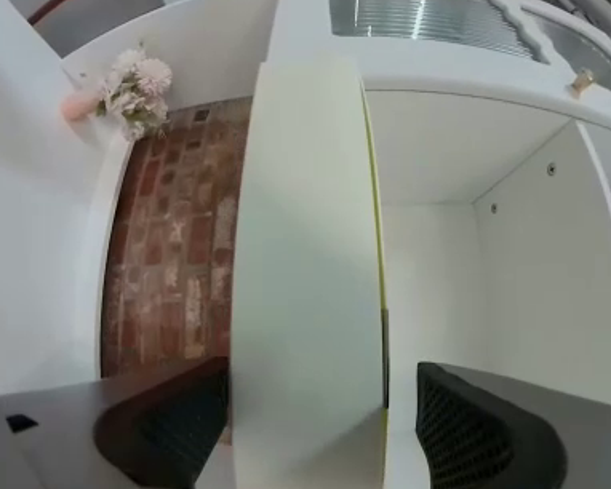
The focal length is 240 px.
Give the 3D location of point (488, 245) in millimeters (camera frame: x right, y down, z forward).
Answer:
(295, 0, 332)

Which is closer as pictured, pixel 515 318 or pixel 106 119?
pixel 515 318

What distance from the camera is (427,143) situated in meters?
0.232

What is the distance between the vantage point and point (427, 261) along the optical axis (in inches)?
14.32

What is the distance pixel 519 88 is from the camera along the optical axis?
0.481 feet

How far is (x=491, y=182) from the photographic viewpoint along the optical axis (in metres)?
0.299

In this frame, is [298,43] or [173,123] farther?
[173,123]

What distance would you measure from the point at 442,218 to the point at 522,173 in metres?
0.149

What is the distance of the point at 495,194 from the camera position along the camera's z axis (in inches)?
12.10

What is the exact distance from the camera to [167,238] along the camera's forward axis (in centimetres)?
51.1

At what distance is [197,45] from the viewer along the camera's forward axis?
0.360 m

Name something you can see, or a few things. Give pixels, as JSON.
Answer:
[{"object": "shelf", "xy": [554, 275]}]

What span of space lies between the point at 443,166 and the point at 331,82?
23.7 centimetres

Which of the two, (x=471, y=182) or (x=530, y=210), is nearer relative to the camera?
(x=530, y=210)

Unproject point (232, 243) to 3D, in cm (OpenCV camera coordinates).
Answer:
(-15.0, -0.2, 48.8)

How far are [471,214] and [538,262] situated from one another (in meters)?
0.163

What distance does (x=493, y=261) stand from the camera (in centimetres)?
31.9

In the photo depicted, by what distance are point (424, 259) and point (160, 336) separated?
1.775ft
